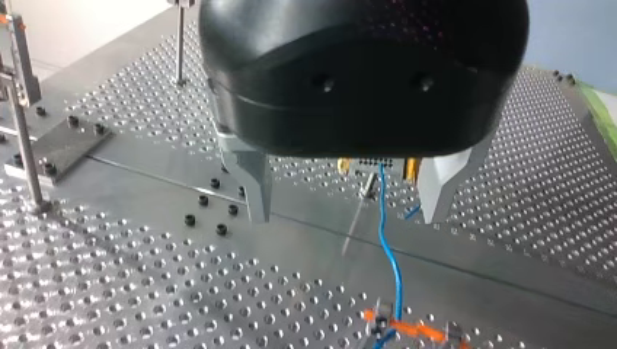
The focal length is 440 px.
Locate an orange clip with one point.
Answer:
(412, 330)

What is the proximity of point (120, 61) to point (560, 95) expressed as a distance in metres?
0.805

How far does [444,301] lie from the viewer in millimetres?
401

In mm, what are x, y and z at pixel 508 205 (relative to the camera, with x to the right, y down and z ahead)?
(238, 21, 541)

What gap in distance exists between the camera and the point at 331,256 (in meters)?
0.415

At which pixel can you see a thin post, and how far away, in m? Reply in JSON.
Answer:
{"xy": [370, 183], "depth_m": 0.494}

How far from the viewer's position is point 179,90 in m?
0.589

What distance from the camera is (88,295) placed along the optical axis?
32.8cm

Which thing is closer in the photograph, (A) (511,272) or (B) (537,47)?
(A) (511,272)

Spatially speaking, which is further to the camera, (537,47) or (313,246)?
(537,47)

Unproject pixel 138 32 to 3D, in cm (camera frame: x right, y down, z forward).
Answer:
(-27.4, -24.5, 69.8)

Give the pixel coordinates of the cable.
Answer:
(390, 252)

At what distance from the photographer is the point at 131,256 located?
1.201 feet

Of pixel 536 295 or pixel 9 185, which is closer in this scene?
pixel 9 185

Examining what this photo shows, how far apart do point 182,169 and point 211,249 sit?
0.115m

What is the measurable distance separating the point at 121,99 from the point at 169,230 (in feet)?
0.764

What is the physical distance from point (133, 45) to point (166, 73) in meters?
0.094

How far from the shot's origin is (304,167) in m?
0.515

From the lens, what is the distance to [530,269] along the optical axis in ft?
1.507

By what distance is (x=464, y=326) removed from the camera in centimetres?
38.4
